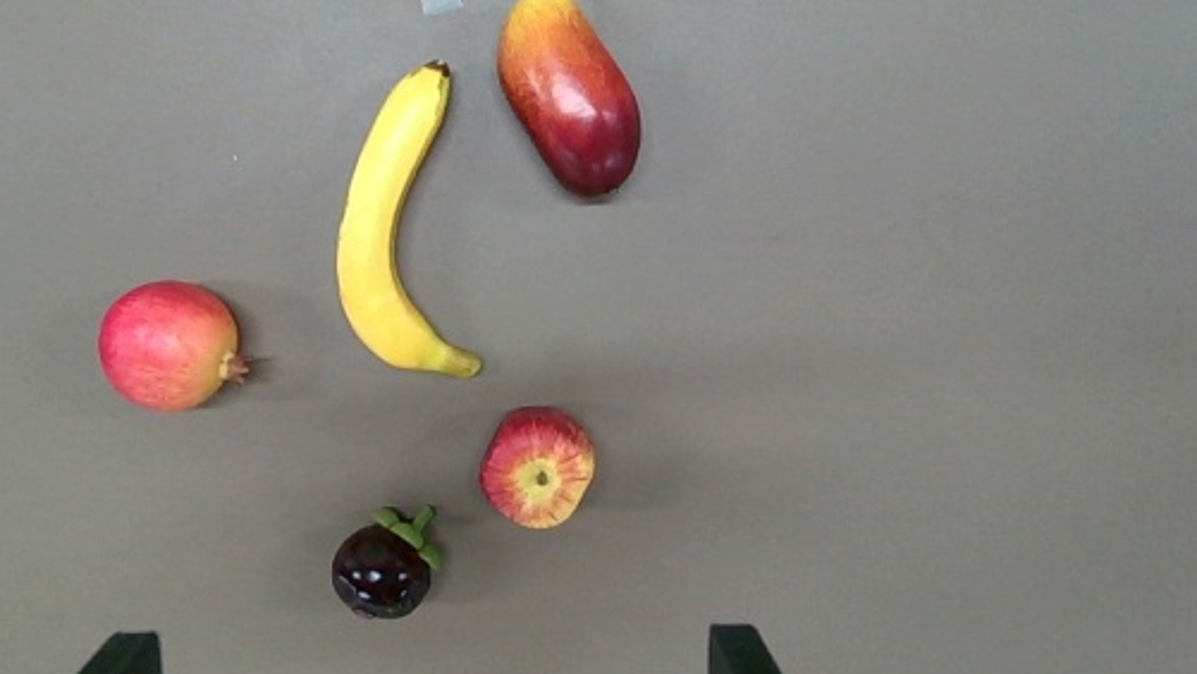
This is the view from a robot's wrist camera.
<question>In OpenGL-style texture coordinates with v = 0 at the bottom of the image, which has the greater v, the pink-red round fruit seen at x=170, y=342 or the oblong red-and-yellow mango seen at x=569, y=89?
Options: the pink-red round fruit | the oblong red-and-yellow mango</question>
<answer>the oblong red-and-yellow mango</answer>
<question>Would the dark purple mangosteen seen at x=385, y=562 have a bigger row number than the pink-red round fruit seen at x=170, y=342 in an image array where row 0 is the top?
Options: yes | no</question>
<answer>yes</answer>
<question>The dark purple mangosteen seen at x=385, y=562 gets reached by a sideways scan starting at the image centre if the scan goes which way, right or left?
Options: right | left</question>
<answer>left</answer>
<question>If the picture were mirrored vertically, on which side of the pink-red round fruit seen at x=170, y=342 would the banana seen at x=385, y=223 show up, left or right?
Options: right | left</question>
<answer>right</answer>
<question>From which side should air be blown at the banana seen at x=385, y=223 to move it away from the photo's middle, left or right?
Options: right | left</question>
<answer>right</answer>
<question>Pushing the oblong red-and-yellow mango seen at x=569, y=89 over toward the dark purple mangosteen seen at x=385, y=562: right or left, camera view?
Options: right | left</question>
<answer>left</answer>
